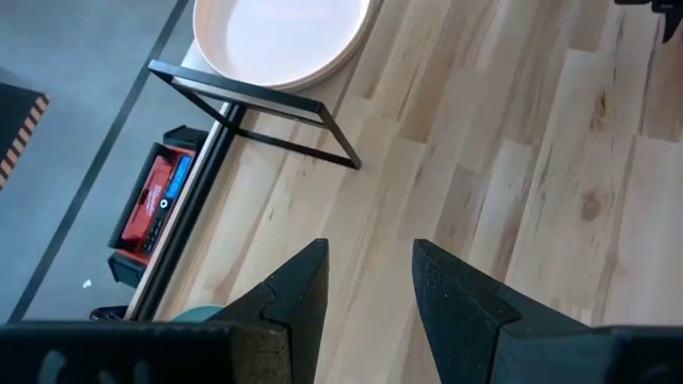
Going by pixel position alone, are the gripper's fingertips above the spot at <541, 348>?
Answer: Yes.
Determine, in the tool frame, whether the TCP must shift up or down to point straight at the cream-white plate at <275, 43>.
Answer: Go up.
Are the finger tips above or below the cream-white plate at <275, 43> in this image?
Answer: The finger tips appear below the cream-white plate at <275, 43> in the image.
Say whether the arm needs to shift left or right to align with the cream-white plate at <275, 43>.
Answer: My answer: left.
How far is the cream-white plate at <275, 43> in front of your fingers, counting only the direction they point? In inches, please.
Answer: Approx. 11.8 in.
